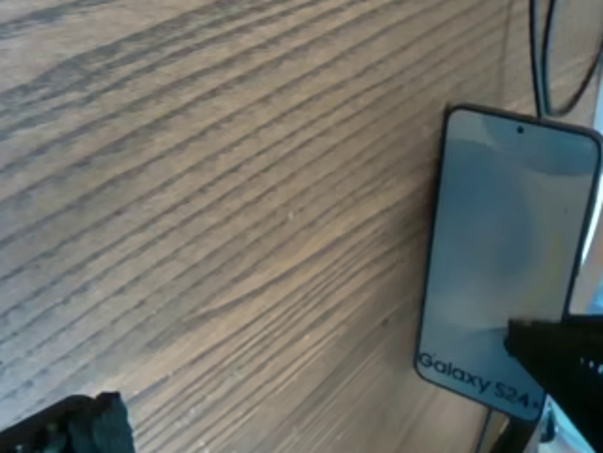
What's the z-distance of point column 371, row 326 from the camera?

11.2 in

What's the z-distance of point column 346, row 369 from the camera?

10.9 in

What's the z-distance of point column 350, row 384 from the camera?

11.2 in

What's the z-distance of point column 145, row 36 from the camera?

5.7 in

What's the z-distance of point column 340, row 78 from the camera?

8.2 in

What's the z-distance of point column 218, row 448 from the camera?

8.5 in

